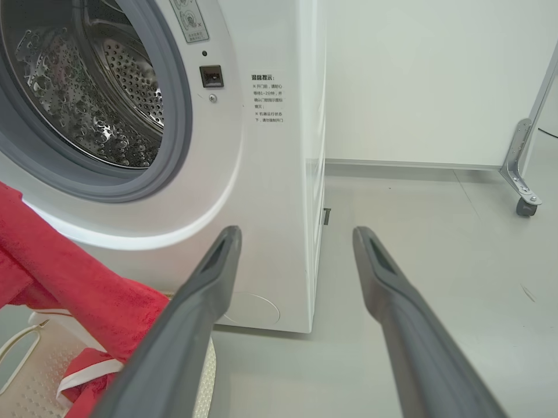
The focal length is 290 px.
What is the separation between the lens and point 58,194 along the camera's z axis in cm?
43.6

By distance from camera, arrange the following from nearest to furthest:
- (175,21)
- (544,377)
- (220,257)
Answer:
(220,257)
(175,21)
(544,377)

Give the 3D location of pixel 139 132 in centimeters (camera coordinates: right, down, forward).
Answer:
(-33.6, -18.4, 69.3)

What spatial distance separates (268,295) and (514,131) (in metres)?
0.876

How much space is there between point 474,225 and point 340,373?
574mm

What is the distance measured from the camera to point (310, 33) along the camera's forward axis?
26.2cm

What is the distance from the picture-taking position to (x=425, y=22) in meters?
0.700

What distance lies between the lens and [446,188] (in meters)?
0.935

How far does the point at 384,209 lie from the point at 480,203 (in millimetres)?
302

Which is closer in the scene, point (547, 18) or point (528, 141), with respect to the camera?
point (547, 18)

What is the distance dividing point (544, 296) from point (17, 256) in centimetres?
86.3

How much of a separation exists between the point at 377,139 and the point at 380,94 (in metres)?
0.143

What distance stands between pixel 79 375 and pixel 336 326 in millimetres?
427

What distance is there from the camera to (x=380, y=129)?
89.4 cm

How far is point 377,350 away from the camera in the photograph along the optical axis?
51.3cm

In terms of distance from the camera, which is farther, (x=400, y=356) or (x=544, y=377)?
(x=544, y=377)

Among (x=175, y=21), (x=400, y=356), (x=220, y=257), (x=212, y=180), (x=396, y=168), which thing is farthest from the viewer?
(x=396, y=168)

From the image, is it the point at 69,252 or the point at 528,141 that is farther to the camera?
the point at 528,141

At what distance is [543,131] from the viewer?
125.2cm

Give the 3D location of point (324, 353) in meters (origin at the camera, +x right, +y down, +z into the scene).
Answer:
(0.083, 0.262, 0.517)

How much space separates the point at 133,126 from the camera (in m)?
0.693

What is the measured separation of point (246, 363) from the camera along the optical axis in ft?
1.678

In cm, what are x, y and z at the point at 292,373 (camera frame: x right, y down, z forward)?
(2.4, 28.4, 49.1)
